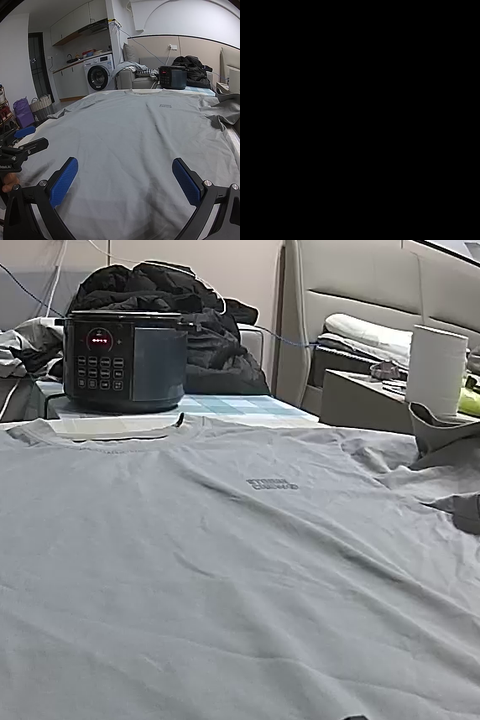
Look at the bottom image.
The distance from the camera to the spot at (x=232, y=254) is 2643 millimetres.
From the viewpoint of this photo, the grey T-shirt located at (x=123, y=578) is 302 millimetres away.
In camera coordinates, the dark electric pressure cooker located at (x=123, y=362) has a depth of 1123 millimetres.
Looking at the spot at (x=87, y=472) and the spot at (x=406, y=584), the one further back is the spot at (x=87, y=472).
